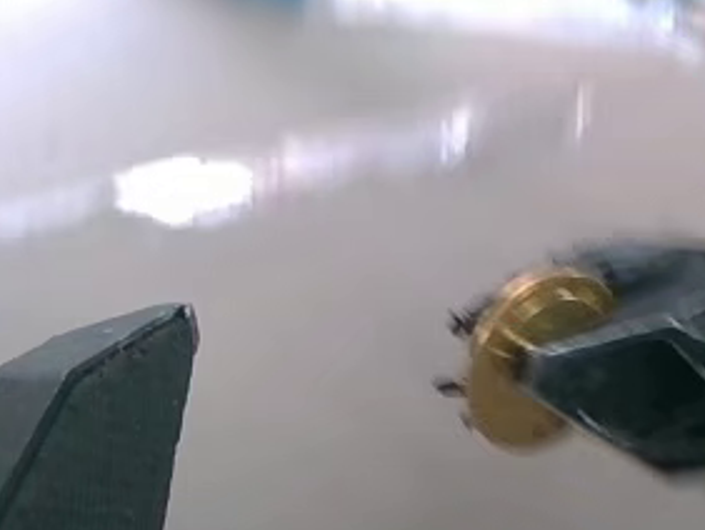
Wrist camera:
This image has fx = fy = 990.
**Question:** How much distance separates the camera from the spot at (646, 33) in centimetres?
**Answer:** 65.3

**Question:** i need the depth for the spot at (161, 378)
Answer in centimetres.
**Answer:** 9.6

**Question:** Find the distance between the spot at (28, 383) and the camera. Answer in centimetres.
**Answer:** 7.8

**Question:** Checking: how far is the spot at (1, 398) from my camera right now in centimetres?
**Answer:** 7.6

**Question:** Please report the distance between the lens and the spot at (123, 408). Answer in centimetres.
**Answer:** 8.5

